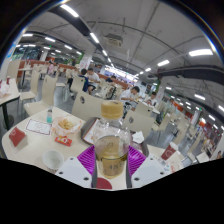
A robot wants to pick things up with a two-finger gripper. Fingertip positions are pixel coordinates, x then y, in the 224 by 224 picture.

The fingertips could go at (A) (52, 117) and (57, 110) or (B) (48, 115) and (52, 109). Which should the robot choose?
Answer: B

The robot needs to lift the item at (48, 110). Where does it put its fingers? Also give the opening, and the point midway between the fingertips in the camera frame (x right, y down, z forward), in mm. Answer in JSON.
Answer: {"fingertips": [[46, 111], [54, 113]], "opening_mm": 52, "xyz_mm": [-350, 7, 399]}

